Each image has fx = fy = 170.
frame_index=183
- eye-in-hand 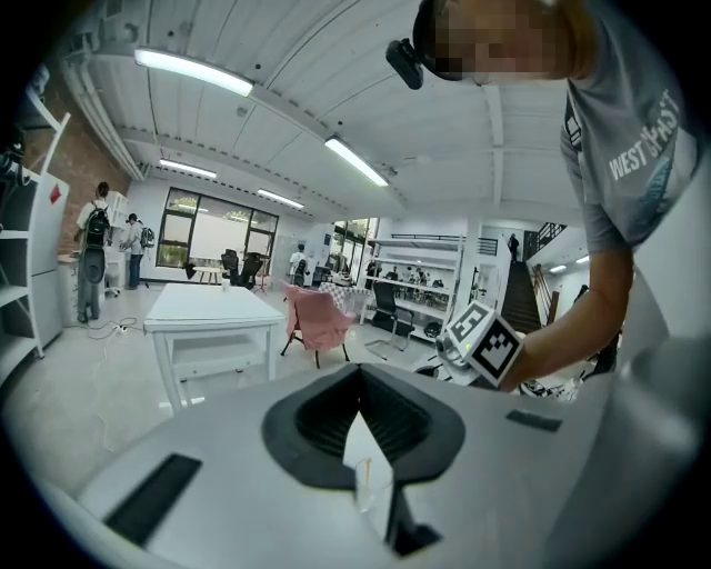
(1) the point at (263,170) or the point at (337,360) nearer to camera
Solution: point at (337,360)
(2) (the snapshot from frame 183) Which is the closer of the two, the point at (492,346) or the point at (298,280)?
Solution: point at (492,346)
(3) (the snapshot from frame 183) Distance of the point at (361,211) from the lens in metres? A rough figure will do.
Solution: 4.2
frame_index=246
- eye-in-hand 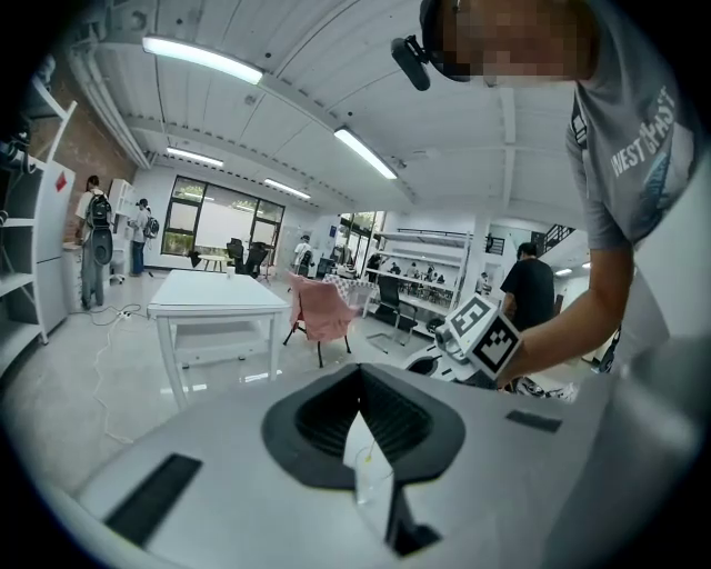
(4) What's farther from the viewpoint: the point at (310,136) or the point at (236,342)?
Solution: point at (310,136)
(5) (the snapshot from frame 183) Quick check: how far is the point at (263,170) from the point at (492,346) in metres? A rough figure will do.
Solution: 3.9
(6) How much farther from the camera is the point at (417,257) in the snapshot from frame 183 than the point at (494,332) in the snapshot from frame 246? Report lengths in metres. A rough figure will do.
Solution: 3.6
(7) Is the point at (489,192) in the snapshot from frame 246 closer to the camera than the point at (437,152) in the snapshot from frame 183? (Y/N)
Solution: N.
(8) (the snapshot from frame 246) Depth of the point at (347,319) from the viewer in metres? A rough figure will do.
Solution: 1.6
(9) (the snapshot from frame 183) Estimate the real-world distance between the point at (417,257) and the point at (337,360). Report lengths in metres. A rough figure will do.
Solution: 2.9
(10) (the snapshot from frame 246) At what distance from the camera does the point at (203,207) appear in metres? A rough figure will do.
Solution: 3.3
